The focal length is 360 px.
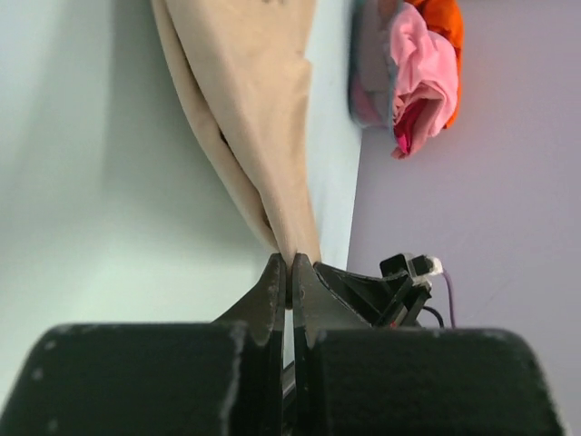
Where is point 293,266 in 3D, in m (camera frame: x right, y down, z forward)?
(0.001, 0.018, 0.128)

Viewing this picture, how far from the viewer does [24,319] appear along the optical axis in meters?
0.145

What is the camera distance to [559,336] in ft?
2.034

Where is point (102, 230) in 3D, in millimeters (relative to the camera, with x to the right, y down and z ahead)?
(-94, 7, 175)

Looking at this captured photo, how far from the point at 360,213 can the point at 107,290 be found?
636 mm

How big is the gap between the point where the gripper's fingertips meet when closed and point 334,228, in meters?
0.465

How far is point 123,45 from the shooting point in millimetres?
175

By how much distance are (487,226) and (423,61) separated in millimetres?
351

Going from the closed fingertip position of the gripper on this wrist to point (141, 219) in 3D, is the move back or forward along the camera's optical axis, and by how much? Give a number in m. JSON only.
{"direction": "forward", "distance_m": 0.048}

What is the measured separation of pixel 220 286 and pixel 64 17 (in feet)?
0.646

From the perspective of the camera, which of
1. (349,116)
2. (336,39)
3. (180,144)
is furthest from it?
(349,116)

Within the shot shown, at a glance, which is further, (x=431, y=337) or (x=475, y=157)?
(x=475, y=157)

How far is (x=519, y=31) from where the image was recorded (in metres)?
0.678

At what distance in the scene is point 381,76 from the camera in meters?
0.549

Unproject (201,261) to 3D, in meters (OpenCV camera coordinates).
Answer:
(-0.065, 0.032, 0.255)

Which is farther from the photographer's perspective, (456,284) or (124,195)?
(456,284)

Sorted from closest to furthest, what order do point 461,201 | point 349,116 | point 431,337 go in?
point 431,337 → point 349,116 → point 461,201

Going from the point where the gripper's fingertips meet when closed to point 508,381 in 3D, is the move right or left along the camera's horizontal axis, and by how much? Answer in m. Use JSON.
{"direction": "right", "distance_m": 0.021}

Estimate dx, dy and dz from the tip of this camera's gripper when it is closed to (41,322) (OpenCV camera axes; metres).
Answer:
(-0.106, 0.029, 0.002)

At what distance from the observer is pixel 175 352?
0.107 feet

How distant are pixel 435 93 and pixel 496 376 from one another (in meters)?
0.581

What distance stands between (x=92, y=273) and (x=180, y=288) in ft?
0.232

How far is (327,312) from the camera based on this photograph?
0.086m

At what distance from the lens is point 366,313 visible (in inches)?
12.88

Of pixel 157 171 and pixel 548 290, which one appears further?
pixel 548 290

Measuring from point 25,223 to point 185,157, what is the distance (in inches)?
4.05

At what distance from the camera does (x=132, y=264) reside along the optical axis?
0.196 metres
